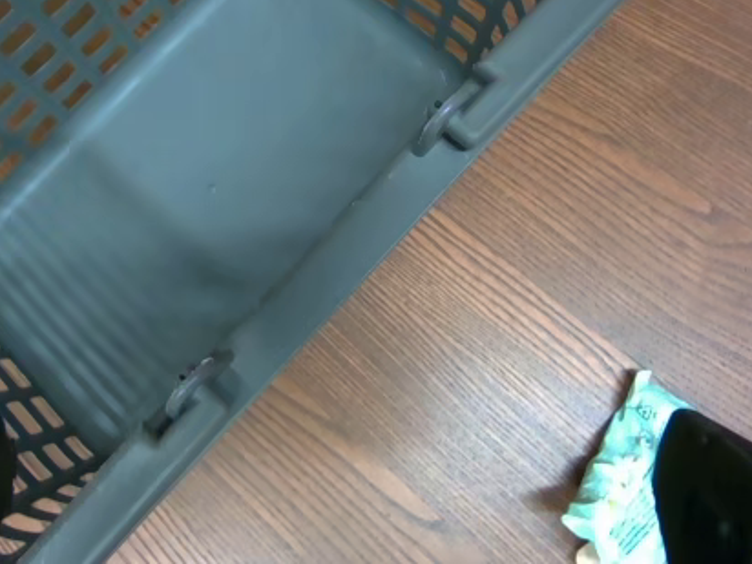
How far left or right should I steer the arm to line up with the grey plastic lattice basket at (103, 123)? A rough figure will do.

155 millimetres to the left

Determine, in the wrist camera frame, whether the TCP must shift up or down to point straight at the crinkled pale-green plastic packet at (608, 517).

down

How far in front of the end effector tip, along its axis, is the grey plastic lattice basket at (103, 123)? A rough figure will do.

370 millimetres

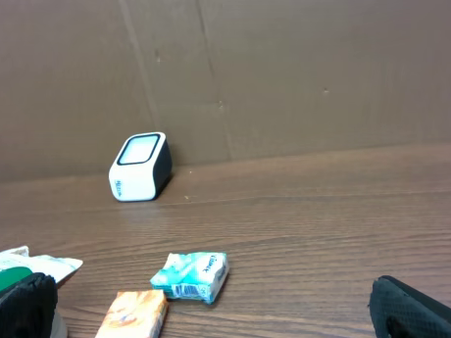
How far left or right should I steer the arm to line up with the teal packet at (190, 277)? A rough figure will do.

31 millimetres to the left

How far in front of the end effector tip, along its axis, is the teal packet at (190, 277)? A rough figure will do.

179 millimetres

